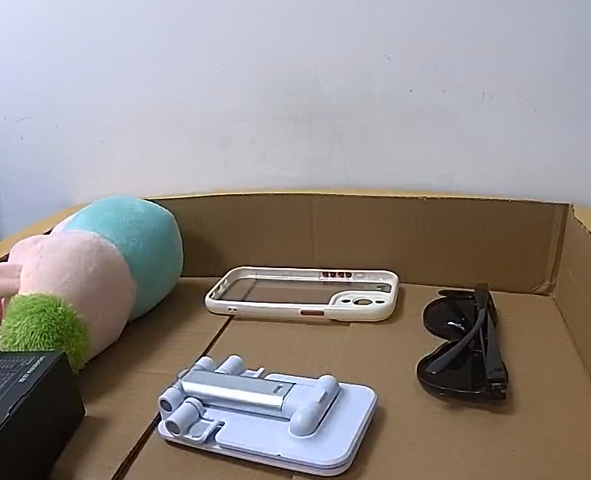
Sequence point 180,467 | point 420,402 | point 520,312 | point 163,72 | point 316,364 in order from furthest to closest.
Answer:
point 163,72 > point 520,312 > point 316,364 > point 420,402 > point 180,467

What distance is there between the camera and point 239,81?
892 mm

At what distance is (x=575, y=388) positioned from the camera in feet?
0.797

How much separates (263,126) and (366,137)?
19.7 centimetres

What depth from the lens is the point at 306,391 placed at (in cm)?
22.0

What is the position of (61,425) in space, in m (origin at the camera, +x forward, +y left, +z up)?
(0.219, 0.129, -0.091)

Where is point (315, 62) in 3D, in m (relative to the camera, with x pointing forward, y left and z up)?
(0.853, -0.030, 0.340)

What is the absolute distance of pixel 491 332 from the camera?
265 mm

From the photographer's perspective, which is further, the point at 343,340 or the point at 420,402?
the point at 343,340

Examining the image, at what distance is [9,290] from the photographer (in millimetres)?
264

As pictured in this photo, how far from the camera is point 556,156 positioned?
2.626 ft

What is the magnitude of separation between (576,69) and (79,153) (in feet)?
3.403

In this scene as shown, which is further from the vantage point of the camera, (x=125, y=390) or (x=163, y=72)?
(x=163, y=72)

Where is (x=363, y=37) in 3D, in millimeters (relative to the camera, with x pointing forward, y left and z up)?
(820, -112, 383)

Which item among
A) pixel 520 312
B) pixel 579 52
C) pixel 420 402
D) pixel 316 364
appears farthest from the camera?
pixel 579 52

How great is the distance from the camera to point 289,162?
0.922 meters

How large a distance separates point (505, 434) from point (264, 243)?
0.269 meters

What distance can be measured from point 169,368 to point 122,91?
2.697 feet

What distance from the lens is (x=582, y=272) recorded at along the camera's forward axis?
29.6 cm

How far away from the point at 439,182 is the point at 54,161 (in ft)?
2.817

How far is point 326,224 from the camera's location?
405 mm

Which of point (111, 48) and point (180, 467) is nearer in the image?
point (180, 467)

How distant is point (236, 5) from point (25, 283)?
0.754 m
